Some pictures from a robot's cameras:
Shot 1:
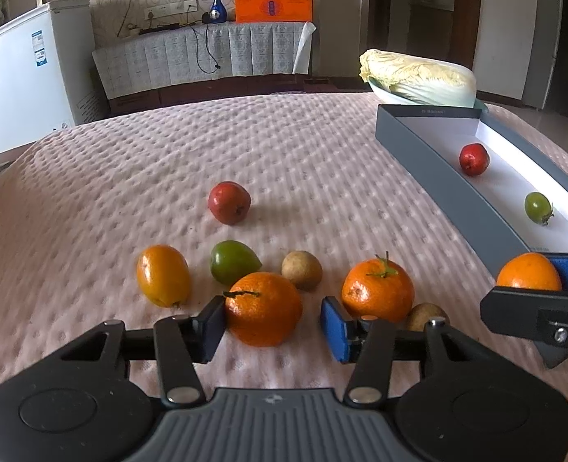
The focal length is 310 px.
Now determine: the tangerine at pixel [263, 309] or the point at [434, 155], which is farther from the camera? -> point at [434, 155]
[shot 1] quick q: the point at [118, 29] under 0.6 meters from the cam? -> No
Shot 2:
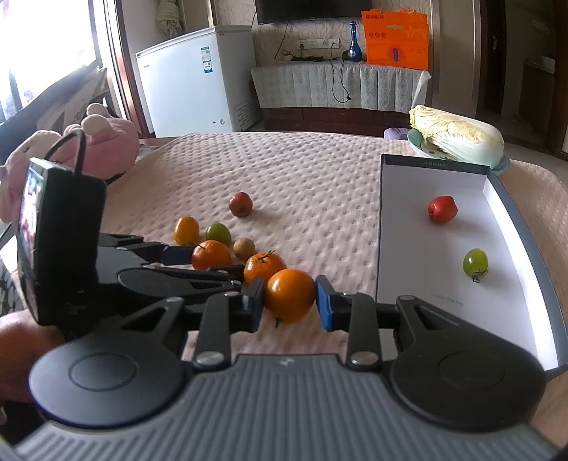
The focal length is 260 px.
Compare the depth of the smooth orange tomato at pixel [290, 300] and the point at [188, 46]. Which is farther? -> point at [188, 46]
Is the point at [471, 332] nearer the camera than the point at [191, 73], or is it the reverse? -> point at [471, 332]
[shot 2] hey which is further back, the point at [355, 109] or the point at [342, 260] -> point at [355, 109]
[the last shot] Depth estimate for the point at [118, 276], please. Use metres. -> 0.126
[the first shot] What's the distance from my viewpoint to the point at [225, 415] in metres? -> 0.052
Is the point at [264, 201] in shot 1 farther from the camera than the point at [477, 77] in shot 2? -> No
